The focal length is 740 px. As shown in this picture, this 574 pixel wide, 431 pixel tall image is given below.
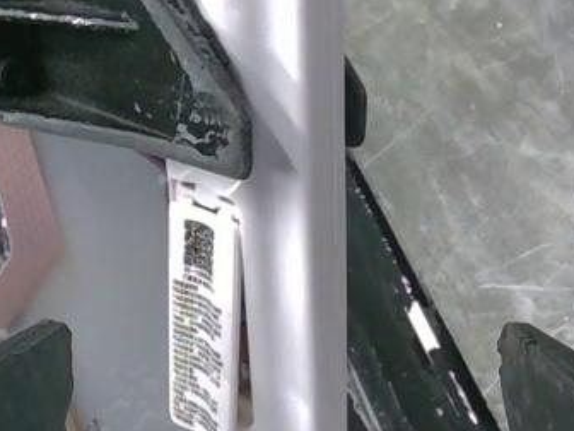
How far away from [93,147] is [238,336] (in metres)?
0.57

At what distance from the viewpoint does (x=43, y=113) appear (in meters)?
0.17

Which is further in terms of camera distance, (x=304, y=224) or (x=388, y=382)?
(x=388, y=382)

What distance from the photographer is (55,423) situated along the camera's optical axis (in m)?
0.14

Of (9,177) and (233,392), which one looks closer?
(233,392)

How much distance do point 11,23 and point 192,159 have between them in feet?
0.20

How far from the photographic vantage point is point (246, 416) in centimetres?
16.9

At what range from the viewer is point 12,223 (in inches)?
28.61

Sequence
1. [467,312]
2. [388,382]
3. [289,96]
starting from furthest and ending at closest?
1. [388,382]
2. [467,312]
3. [289,96]

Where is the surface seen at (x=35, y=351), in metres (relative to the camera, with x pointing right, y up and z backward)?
(-0.043, -0.024, -0.128)

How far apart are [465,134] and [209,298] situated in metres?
0.28

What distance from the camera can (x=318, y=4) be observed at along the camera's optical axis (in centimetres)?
13.4

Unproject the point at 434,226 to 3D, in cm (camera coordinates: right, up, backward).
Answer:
(8.4, -0.7, -42.1)

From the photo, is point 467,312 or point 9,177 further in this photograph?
point 9,177

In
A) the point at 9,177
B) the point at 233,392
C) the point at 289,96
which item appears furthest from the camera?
the point at 9,177

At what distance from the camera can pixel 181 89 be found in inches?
5.52

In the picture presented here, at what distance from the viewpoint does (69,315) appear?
0.72 meters

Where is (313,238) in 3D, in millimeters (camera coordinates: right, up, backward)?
(5, -5, -149)

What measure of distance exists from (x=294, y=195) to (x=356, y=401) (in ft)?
1.08

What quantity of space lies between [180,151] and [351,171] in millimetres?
329

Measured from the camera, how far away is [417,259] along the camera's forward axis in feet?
1.40

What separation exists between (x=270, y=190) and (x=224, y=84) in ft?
0.08

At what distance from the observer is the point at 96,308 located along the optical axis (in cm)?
68.6
